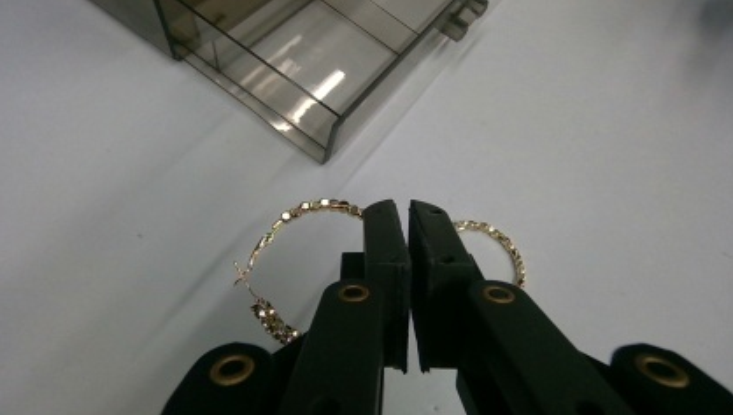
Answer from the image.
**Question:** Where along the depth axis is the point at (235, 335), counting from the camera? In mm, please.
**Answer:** 140 millimetres.

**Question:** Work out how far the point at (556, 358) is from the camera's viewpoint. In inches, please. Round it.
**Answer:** Around 2 inches.

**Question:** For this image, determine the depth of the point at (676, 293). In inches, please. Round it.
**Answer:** It's roughly 7 inches from the lens.

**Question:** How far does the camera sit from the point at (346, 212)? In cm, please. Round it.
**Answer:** Close to 17 centimetres.

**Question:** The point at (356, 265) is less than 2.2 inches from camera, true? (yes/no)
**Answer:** No

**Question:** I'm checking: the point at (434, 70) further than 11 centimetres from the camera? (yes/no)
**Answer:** Yes

